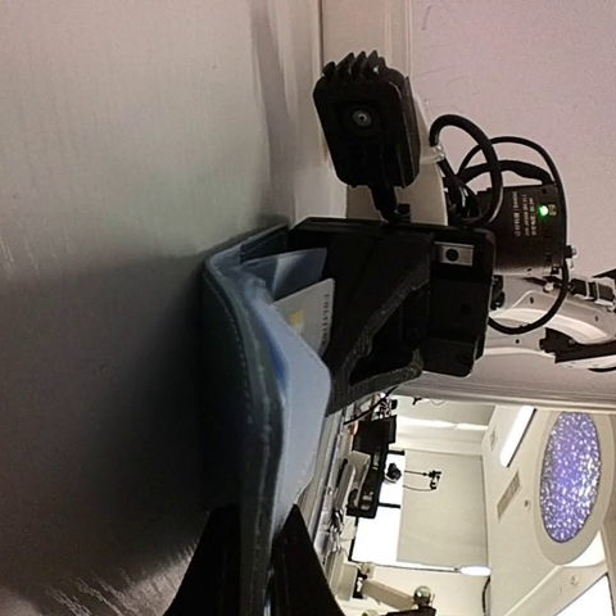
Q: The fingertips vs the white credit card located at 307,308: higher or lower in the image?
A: Lower.
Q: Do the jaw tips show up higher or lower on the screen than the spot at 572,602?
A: Higher.
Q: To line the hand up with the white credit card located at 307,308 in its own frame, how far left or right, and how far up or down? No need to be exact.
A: Right by 2 centimetres / up by 3 centimetres.
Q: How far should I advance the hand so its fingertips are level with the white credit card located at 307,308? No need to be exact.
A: 6 centimetres.
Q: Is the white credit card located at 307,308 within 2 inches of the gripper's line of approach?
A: Yes.
